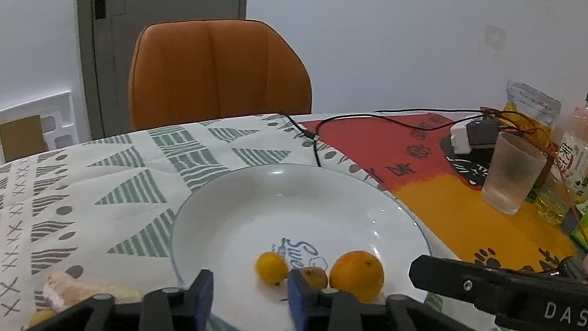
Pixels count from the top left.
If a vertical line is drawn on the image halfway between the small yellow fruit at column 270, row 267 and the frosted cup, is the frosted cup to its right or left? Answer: Right
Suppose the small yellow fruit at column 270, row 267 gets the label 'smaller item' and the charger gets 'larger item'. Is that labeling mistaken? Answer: No
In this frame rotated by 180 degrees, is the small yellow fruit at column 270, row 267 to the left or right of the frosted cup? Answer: Right
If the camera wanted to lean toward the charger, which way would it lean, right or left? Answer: Right
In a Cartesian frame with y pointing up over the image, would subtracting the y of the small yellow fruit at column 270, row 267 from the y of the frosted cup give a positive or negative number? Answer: Positive
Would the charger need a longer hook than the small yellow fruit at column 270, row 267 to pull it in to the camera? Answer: Yes
